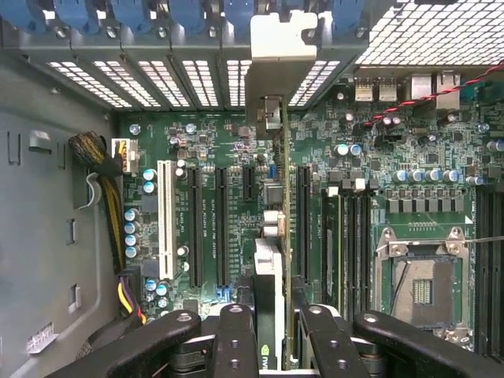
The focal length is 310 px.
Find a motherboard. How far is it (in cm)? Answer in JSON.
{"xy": [383, 193], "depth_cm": 24.2}
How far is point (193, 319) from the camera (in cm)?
10.0
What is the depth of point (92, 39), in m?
0.125
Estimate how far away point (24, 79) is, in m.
0.137
